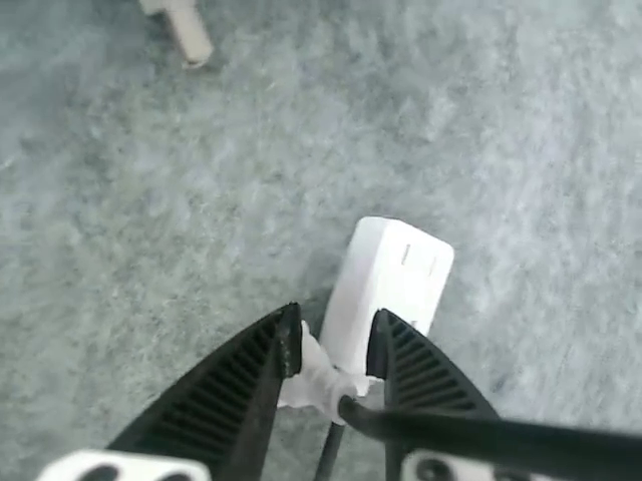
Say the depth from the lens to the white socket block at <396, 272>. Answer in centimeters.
I'd estimate 14.2 centimeters.

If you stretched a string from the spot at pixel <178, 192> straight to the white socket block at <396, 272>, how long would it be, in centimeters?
Around 6.9 centimeters.

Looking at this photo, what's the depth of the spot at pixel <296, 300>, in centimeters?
The spot at pixel <296, 300> sits about 14.6 centimeters away.

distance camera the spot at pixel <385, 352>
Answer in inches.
It's 4.3 inches away.

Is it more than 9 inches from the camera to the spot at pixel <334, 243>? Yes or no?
No

